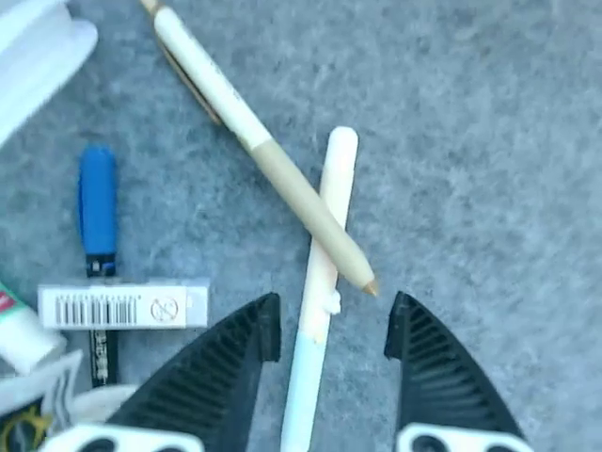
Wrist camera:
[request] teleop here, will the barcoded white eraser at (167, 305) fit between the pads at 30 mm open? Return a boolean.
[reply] true
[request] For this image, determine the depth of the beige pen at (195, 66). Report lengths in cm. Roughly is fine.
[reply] 16 cm
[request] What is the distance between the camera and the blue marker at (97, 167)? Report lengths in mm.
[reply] 169 mm
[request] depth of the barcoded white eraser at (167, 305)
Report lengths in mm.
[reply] 162 mm
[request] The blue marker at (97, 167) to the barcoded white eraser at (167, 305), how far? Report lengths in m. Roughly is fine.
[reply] 0.06 m
